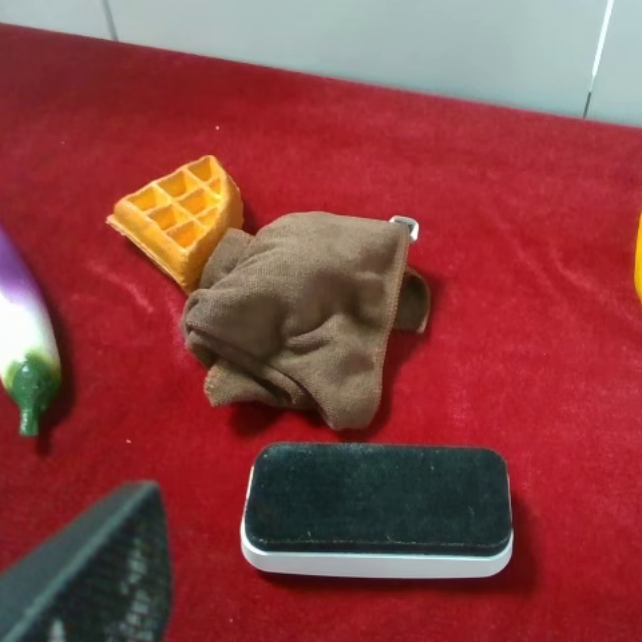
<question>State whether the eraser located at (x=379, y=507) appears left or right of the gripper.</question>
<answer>Left</answer>
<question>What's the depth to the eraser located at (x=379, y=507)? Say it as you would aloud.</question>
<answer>Fourteen inches</answer>
